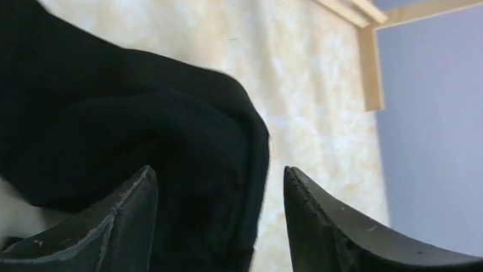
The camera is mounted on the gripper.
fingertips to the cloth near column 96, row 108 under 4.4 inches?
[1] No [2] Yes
[2]
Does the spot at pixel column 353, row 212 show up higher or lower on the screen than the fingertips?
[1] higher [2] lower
[2]
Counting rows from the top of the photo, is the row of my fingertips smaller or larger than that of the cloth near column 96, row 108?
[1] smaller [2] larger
[2]
